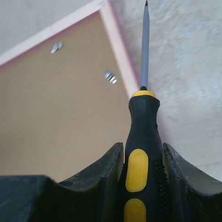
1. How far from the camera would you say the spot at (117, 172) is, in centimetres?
10.7 cm
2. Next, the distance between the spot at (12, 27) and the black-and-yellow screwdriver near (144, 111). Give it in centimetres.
33.0 cm
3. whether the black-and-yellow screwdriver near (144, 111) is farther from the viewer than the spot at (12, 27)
No
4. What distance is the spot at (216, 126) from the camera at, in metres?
0.225 m
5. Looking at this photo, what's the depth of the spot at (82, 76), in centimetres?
30.6 cm
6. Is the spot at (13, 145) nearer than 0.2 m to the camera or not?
No
